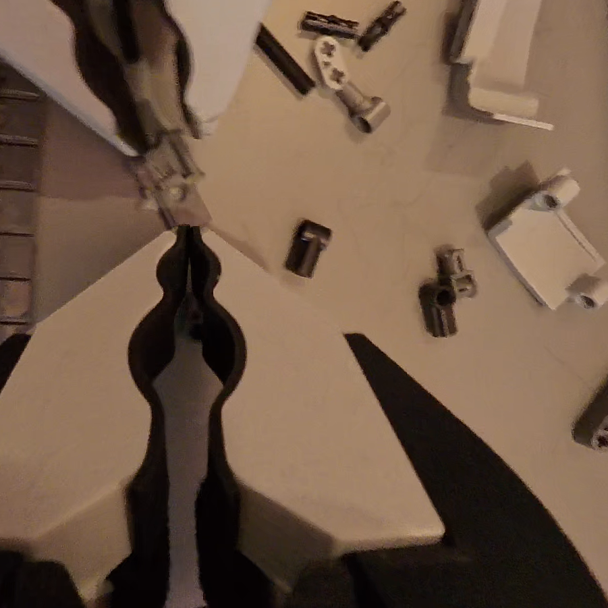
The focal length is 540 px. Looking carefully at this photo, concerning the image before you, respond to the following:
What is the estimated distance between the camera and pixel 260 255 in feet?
0.53

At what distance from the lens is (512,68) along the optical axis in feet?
0.60

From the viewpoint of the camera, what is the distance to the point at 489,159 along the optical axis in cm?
18.6

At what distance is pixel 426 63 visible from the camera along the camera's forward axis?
0.17 meters

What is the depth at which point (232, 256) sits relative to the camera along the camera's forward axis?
0.12 metres

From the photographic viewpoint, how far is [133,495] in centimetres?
6.7

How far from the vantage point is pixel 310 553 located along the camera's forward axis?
6.9 centimetres

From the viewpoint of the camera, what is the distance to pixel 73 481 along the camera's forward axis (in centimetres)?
6.5
